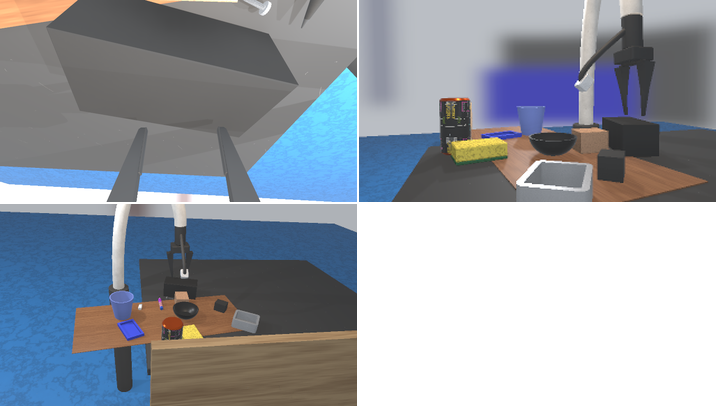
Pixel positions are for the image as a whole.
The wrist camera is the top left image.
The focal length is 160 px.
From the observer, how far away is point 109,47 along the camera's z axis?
3.50 inches

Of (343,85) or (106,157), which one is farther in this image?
(343,85)

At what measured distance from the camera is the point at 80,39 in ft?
0.282

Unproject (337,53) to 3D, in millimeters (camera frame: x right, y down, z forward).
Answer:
(153, -46, 158)

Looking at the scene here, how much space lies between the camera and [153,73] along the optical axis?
0.102m

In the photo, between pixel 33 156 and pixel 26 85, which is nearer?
pixel 26 85

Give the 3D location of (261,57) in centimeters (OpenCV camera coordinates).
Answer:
(5.8, -3.0, 11.4)

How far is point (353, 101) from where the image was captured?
1142 mm

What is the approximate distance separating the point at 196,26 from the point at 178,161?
354 millimetres

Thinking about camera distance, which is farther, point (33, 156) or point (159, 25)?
point (33, 156)

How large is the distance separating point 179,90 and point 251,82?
0.046 meters

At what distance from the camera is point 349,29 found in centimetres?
14.0

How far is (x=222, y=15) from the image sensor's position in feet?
0.450

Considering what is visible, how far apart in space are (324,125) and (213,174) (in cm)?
146.0

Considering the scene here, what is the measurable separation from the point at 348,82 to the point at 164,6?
138.4cm

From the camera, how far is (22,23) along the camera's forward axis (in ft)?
0.492

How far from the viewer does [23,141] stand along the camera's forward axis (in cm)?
36.3

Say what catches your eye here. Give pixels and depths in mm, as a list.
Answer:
- box (168, 66): 96 mm
